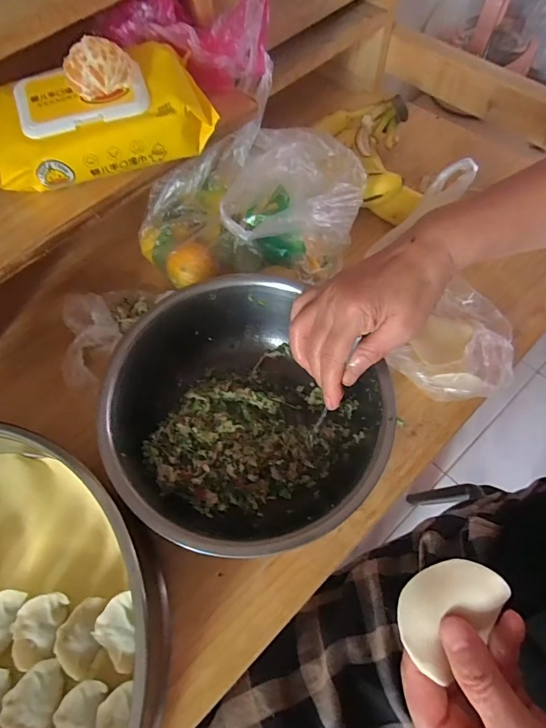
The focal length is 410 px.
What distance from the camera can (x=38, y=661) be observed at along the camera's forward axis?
28.7cm

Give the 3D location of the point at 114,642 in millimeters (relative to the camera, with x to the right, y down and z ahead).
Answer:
(-117, 207, 293)

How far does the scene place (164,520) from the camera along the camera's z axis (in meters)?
0.28

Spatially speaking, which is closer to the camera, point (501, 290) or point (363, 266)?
point (363, 266)

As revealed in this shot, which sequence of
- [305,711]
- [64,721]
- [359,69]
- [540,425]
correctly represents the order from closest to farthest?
1. [64,721]
2. [305,711]
3. [359,69]
4. [540,425]

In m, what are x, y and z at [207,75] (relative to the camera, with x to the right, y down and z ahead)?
(-0.058, -0.252, 0.372)

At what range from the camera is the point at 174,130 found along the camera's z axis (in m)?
0.32

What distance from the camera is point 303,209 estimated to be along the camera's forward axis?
1.171ft

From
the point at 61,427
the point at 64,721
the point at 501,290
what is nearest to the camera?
the point at 64,721

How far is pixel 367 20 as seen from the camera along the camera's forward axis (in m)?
0.53

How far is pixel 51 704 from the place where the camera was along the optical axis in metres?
0.28

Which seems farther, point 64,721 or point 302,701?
point 302,701

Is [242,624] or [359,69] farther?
[359,69]

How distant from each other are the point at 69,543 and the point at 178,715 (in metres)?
0.16

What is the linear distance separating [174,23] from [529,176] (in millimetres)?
304

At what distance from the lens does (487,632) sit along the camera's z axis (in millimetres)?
226

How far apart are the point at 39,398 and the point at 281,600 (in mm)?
296

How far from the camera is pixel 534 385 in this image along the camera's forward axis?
3.708 ft

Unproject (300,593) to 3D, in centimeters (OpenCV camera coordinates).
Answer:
(2.2, 18.6, 32.7)

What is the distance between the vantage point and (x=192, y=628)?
31.6cm

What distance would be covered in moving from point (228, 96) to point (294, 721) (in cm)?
54.1

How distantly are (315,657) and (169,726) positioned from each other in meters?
0.13

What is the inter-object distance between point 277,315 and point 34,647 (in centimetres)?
32.8
